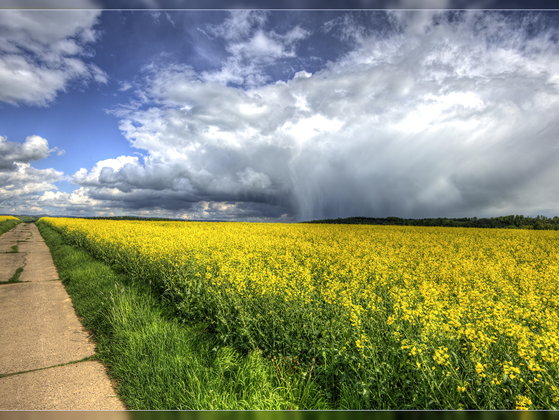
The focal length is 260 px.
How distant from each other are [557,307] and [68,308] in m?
9.45

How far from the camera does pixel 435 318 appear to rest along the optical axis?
3053mm

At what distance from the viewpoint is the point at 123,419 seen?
6.56 ft

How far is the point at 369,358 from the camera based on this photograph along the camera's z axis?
2783mm

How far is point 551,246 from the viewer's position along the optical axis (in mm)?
12068

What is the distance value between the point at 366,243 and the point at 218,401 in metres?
9.93

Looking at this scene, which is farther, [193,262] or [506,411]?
[193,262]

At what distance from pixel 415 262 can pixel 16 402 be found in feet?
26.6

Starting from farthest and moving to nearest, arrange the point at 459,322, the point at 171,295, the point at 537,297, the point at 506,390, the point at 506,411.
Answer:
1. the point at 171,295
2. the point at 537,297
3. the point at 459,322
4. the point at 506,390
5. the point at 506,411

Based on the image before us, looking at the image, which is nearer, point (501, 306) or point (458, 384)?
point (458, 384)

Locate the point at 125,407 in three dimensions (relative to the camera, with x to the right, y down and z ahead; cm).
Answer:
(-161, 209, 285)

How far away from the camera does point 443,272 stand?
5738 millimetres

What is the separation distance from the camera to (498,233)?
1786 cm

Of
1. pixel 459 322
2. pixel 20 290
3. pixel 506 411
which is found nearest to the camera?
pixel 506 411

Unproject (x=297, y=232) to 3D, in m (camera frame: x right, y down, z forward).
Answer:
(1.27, 1.54, 17.00)

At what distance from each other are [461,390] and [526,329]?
46.5 inches

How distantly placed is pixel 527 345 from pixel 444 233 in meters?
19.0

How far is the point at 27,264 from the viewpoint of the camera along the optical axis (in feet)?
36.1

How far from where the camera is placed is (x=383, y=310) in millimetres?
3855

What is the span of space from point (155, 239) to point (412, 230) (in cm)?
2105

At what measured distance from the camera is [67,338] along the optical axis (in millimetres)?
4500

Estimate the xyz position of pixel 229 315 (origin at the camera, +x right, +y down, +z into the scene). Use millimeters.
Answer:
(-776, 1696, 4209)
